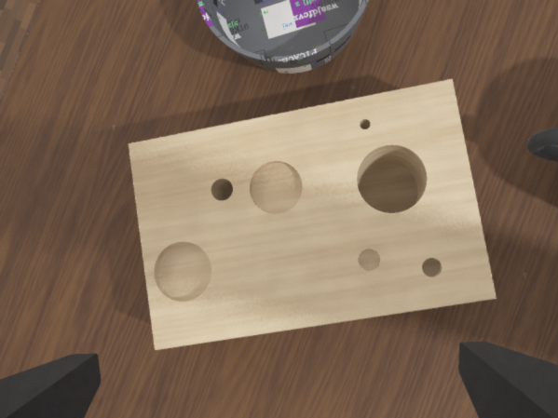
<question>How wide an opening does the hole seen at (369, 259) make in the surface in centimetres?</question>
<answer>1.3</answer>
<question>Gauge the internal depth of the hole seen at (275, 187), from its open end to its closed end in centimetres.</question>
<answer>0.6</answer>
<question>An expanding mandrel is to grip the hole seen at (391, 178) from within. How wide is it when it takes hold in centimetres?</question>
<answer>4.2</answer>
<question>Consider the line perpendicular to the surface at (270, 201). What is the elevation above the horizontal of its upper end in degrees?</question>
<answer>90</answer>
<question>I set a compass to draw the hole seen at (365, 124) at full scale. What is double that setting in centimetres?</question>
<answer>0.7</answer>
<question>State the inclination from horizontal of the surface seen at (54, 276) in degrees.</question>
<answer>0</answer>
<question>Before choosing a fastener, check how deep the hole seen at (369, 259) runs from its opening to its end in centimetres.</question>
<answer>0.4</answer>
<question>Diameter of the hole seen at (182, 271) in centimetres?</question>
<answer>3.7</answer>
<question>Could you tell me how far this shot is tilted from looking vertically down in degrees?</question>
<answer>12</answer>
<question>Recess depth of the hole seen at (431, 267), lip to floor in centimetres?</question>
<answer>0.9</answer>
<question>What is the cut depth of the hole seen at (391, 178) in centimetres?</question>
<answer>5.4</answer>
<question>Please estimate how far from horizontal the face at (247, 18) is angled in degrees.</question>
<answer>0</answer>
